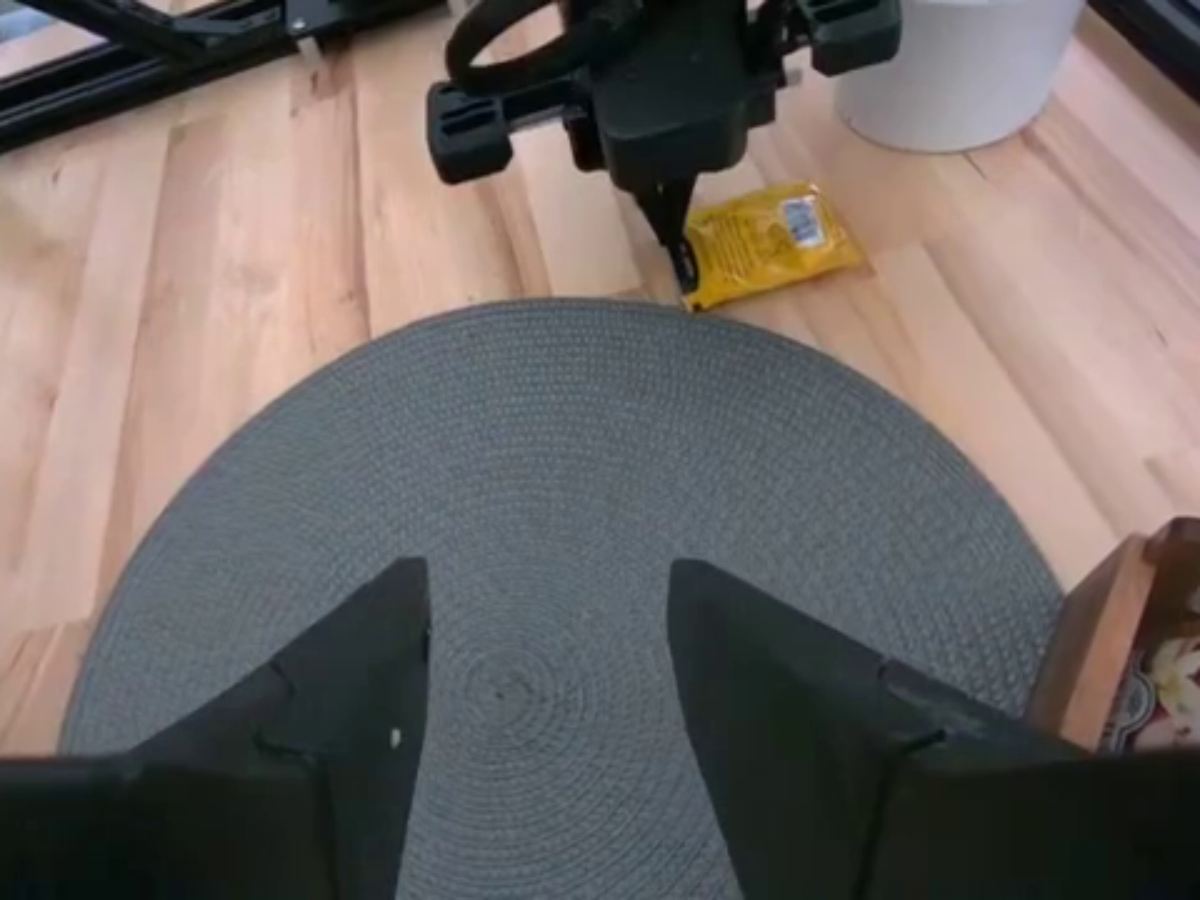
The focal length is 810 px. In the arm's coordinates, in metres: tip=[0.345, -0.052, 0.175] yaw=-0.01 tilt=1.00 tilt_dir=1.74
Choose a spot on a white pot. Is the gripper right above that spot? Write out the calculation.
White pot: at (951, 61)
Where the gripper would land: (665, 837)
Offset right in the picture ≈ 0.157 m
Offset up in the picture ≈ 0.279 m
Picture right, in the arm's axes = (cos(yaw), sin(yaw)) = (cos(-0.01), sin(-0.01)) = (1.000, -0.010)
Picture up, in the arm's axes = (-sin(yaw), cos(yaw)) = (0.010, 1.000)
Move = offset right × picture right + offset up × picture up = 0.157 × (1.000, -0.010) + 0.279 × (0.010, 1.000) = (0.160, 0.277) m
Target = tip + move = (0.345, -0.052) + (0.160, 0.277) = (0.505, 0.225) m
Distance to move = √(0.160² + 0.277²) = 0.320 m
Lined up (within 0.02 m)? 0.320 ≥ 0.02, so no
